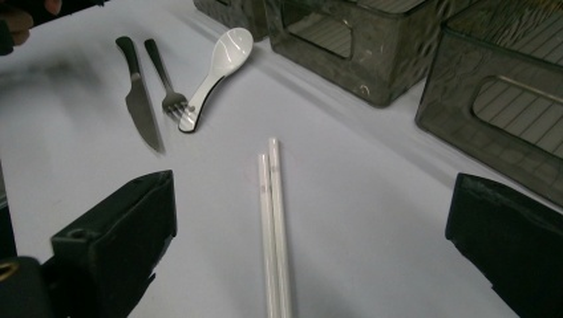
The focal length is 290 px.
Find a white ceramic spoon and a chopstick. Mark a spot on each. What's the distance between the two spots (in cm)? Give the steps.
White ceramic spoon: pixel (233, 47), depth ≈ 30.1 cm
Chopstick: pixel (278, 292), depth ≈ 15.7 cm
Difference across the image ≈ 19.6 cm
Depth difference = 30.1 - 15.7 = 14.4 cm
Straight-line distance = √(difference across the image² + depth difference²) = √(19.6² + 14.4²) = 24.3 cm
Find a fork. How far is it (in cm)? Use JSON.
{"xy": [174, 102], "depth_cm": 27.3}
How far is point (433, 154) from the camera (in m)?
0.199
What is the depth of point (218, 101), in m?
0.269
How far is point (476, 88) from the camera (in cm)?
16.5
